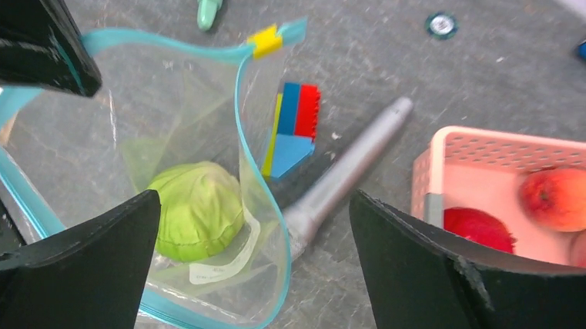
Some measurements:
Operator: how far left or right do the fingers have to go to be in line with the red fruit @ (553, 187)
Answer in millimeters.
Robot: Maybe 283mm to the right.
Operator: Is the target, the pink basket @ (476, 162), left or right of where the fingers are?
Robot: The pink basket @ (476, 162)? right.
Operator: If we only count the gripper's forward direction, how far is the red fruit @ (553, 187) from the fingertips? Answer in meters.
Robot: The red fruit @ (553, 187): 0.095m.
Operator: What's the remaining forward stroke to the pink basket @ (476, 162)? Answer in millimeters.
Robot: Approximately 140mm.
